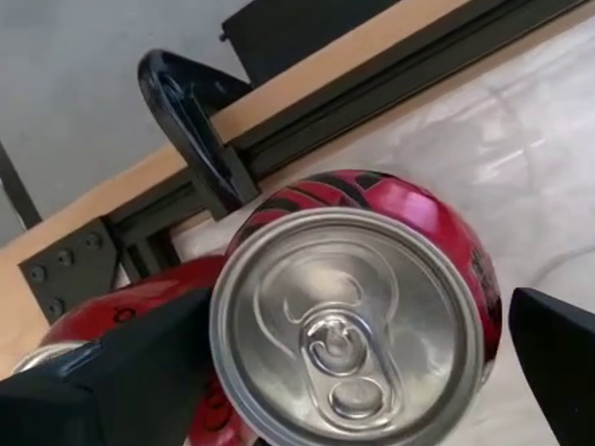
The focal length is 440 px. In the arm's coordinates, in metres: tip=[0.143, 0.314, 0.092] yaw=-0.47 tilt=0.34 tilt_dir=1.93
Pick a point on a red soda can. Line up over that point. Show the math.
Red soda can: pixel (363, 321)
Spot straight below the gripper: (353, 308)
Offset right in the picture ≈ 0.005 m
Offset up in the picture ≈ 0.003 m
Picture right, in the arm's axes = (cos(yaw), sin(yaw)) = (cos(-0.47), sin(-0.47)) = (0.892, -0.453)
Picture up, in the arm's axes = (-sin(yaw), cos(yaw)) = (0.453, 0.892)
Move = offset right × picture right + offset up × picture up = 0.005 × (0.892, -0.453) + 0.003 × (0.453, 0.892) = (0.006, 0.000) m
Target = tip + move = (0.143, 0.314) + (0.006, 0.000) = (0.149, 0.314) m
Distance to move = √(0.006² + 0.000²) = 0.006 m
Lined up before the move (within 0.02 m)? 0.006 < 0.02, so yes
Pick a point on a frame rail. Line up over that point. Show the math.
Frame rail: pixel (323, 96)
Spot straight below the gripper: (353, 308)
Offset right in the picture ≈ -0.028 m
Offset up in the picture ≈ 0.068 m
Picture right, in the arm's axes = (cos(yaw), sin(yaw)) = (cos(-0.47), sin(-0.47)) = (0.892, -0.453)
Picture up, in the arm's axes = (-sin(yaw), cos(yaw)) = (0.453, 0.892)
Move = offset right × picture right + offset up × picture up = -0.028 × (0.892, -0.453) + 0.068 × (0.453, 0.892) = (0.006, 0.073) m
Target = tip + move = (0.143, 0.314) + (0.006, 0.073) = (0.149, 0.387) m
Distance to move = √(0.006² + 0.073²) = 0.073 m
Lined up before the move (within 0.02 m)? 0.073 ≥ 0.02, so no
